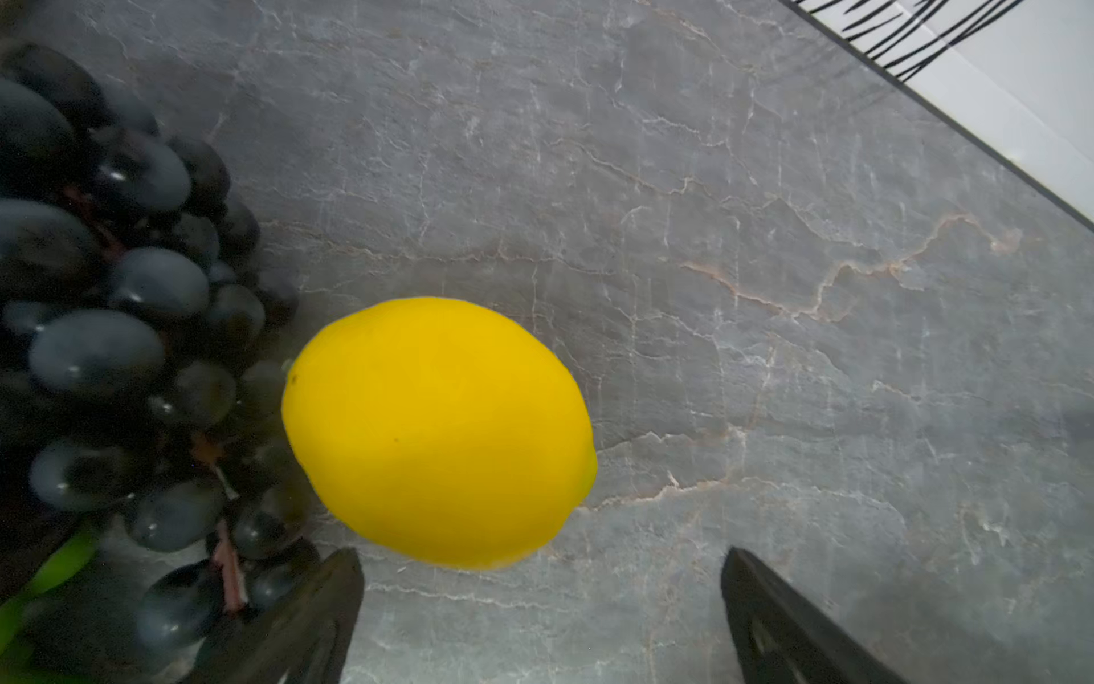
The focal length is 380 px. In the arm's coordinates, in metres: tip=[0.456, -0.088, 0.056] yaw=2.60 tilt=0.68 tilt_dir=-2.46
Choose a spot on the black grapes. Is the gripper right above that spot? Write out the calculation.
Black grapes: pixel (118, 332)
Spot straight below the gripper: (531, 555)
Error right in the image ≈ -0.090 m
Error up in the image ≈ 0.051 m
Image right, in the arm's axes = (cos(yaw), sin(yaw)) = (cos(2.60), sin(2.60)) = (-0.857, 0.516)
Image up, in the arm's axes = (-sin(yaw), cos(yaw)) = (-0.516, -0.857)
Move = error right × image right + error up × image up = -0.090 × (-0.857, 0.516) + 0.051 × (-0.516, -0.857) = (0.051, -0.090) m
New position = tip + move = (0.456, -0.088) + (0.051, -0.090) = (0.507, -0.178) m
Distance to move = √(0.051² + (-0.090)²) = 0.103 m
Lined up (within 0.02 m)? 0.103 ≥ 0.02, so no
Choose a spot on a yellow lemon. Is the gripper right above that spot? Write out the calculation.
Yellow lemon: pixel (437, 431)
Spot straight below the gripper: (531, 555)
Error right in the image ≈ -0.026 m
Error up in the image ≈ 0.031 m
Image right, in the arm's axes = (cos(yaw), sin(yaw)) = (cos(2.60), sin(2.60)) = (-0.857, 0.516)
Image up, in the arm's axes = (-sin(yaw), cos(yaw)) = (-0.516, -0.857)
Move = error right × image right + error up × image up = -0.026 × (-0.857, 0.516) + 0.031 × (-0.516, -0.857) = (0.006, -0.040) m
New position = tip + move = (0.456, -0.088) + (0.006, -0.040) = (0.462, -0.128) m
Distance to move = √(0.006² + (-0.040)²) = 0.040 m
Lined up (within 0.02 m)? 0.040 ≥ 0.02, so no
